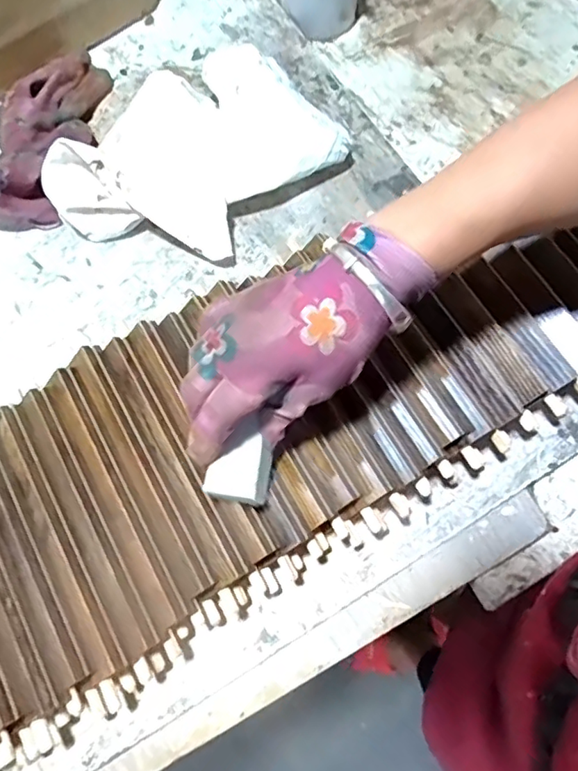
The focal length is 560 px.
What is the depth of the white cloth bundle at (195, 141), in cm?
48.5
